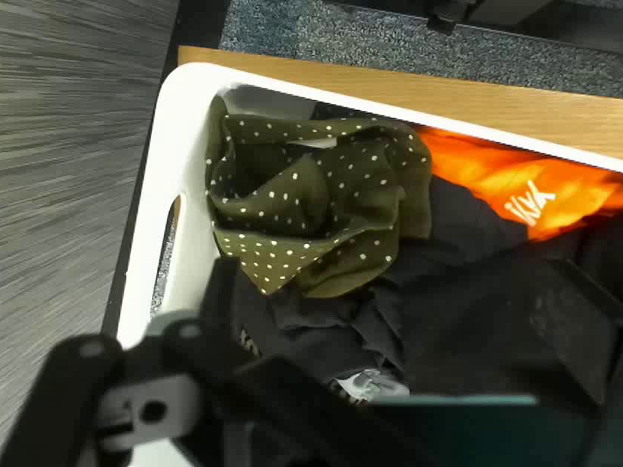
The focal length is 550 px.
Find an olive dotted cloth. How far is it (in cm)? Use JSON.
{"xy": [322, 197], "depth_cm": 40.6}
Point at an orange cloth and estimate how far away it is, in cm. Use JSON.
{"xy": [524, 182], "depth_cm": 39.7}
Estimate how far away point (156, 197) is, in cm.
37.5
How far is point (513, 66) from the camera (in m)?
1.097
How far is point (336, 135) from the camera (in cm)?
42.1
